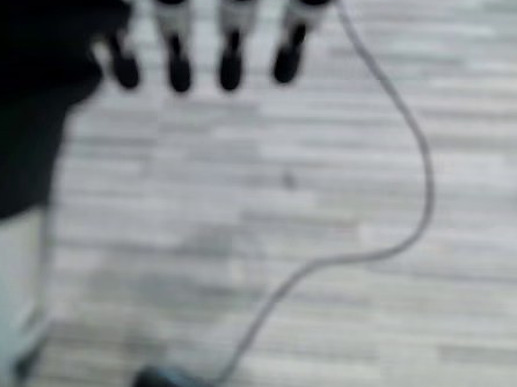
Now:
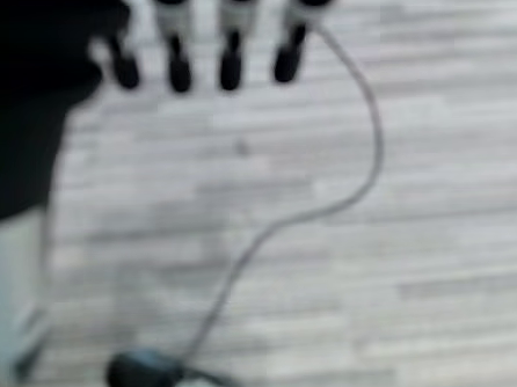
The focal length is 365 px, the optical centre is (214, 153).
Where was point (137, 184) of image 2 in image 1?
[183, 202]
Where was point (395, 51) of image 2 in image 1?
[455, 105]
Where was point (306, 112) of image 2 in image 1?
[357, 155]
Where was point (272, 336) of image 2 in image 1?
[302, 377]
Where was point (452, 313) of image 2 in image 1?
[494, 384]
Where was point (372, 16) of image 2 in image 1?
[433, 68]
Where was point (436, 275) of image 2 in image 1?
[480, 341]
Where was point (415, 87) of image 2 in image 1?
[473, 143]
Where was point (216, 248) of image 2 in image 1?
[252, 277]
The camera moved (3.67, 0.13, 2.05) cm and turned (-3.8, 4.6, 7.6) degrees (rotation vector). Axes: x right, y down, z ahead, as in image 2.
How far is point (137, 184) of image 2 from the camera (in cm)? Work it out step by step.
Same point in image 1: (183, 202)
Lens distortion: small
Corrected for the turn = (183, 202) rotated by (3.8, -4.6, -7.6) degrees = (159, 184)
Shift in x = 159 - 137 = 22 px
Pixels from centre = 159 - 214 = -55 px
Depth = (focal length · move right - pixels from centre · move ahead) / shift = (365 · 3.67 - (-55) · 2.05) / 22 = (1339.55 - (-112.75)) / 22 = 1452.3 / 22 = 66.0 cm
